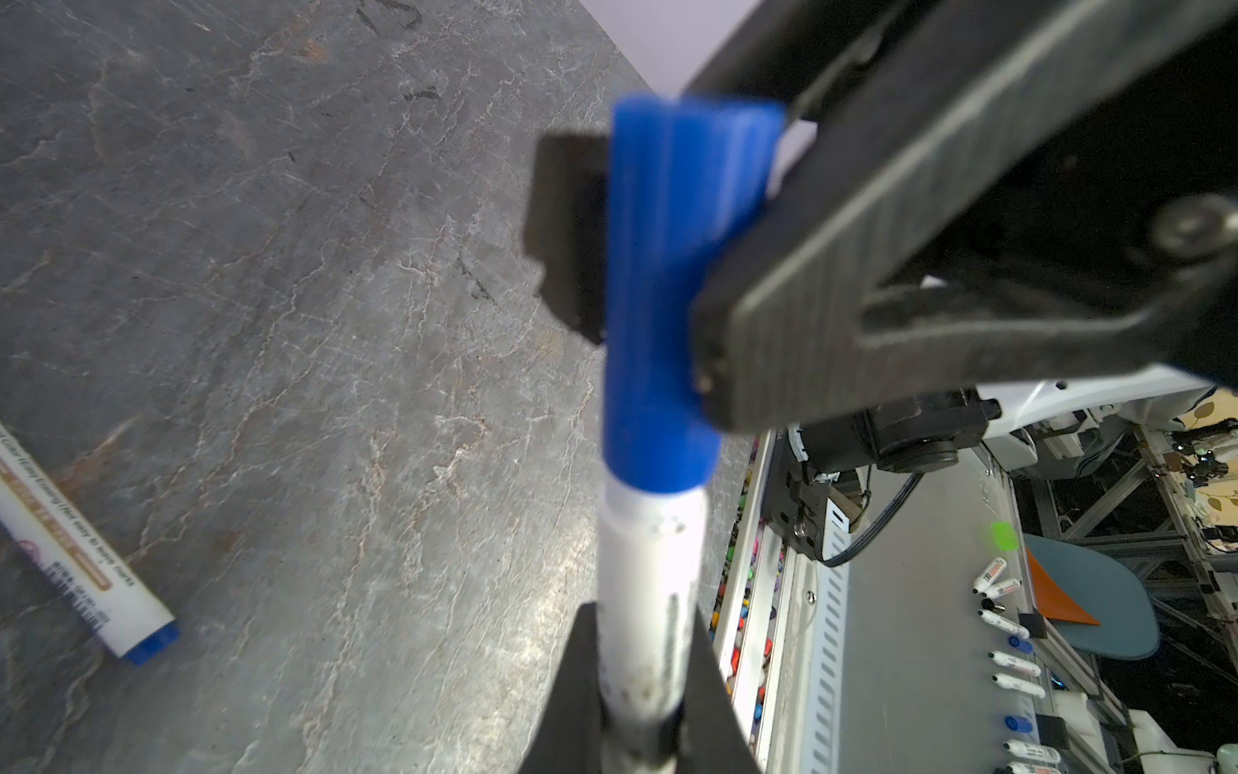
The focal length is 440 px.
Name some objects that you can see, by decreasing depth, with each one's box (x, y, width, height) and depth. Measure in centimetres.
1. blue plastic chair: [1025, 535, 134, 125]; 119.0 cm
2. white marker with black cap: [1003, 739, 58, 25]; 46.5 cm
3. blue marker cap: [124, 622, 55, 44]; 14.5 cm

